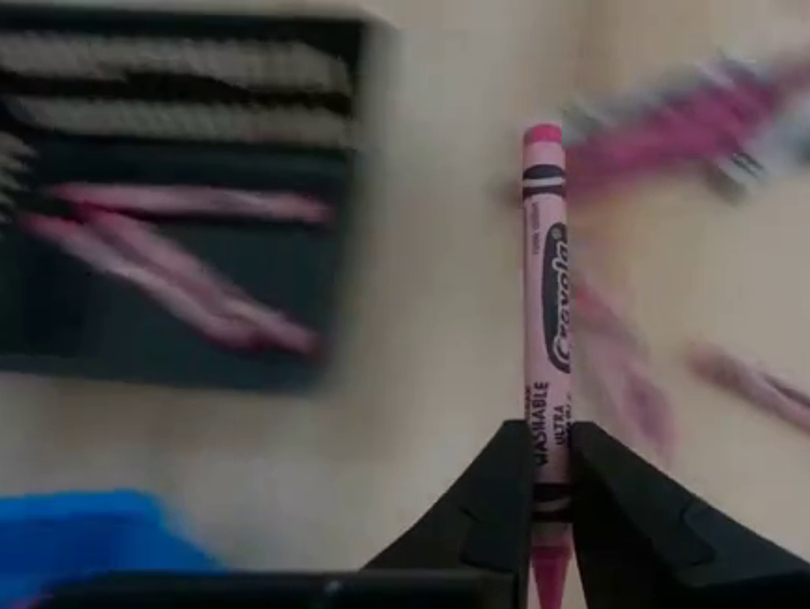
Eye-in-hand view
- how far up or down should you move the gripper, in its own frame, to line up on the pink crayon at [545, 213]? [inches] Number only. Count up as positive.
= 1.5
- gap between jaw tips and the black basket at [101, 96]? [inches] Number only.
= 7.9
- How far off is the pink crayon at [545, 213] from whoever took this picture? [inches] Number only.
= 4.4
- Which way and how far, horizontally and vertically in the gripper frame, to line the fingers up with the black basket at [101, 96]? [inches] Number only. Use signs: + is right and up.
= (-5.7, 2.4)
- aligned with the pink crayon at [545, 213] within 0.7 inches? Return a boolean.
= False
